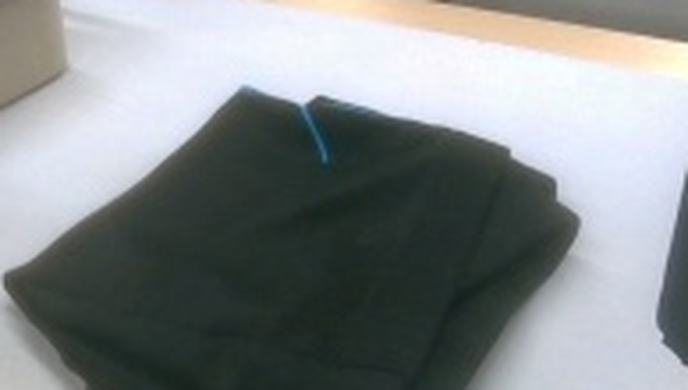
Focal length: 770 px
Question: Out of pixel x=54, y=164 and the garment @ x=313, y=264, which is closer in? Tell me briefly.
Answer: Measured from the camera, the closer of pixel x=54, y=164 and the garment @ x=313, y=264 is the garment @ x=313, y=264.

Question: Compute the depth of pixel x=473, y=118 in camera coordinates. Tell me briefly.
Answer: The camera is separated from pixel x=473, y=118 by 45.1 cm.

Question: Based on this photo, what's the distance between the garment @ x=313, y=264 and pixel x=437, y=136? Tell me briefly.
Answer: Measured in 3D, the distance from the garment @ x=313, y=264 to pixel x=437, y=136 is 9.7 cm.

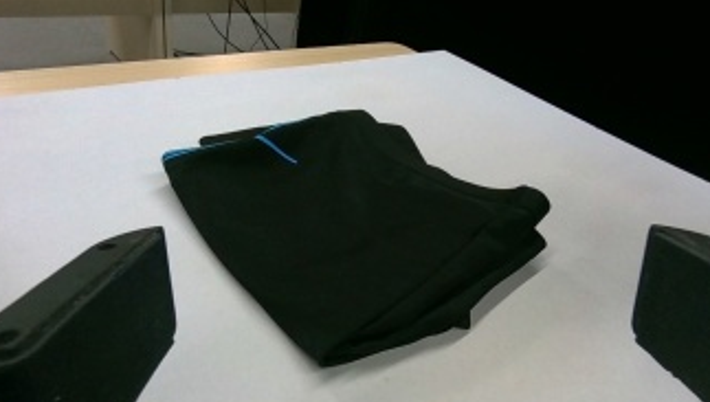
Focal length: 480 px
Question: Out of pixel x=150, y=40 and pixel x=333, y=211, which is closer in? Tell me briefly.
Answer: Measured from the camera, the closer of pixel x=150, y=40 and pixel x=333, y=211 is pixel x=333, y=211.

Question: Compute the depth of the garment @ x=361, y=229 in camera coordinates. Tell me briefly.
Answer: The camera is separated from the garment @ x=361, y=229 by 29.4 cm.

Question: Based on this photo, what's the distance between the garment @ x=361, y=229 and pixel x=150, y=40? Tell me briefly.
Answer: Measured in 3D, the distance from the garment @ x=361, y=229 to pixel x=150, y=40 is 161.9 cm.

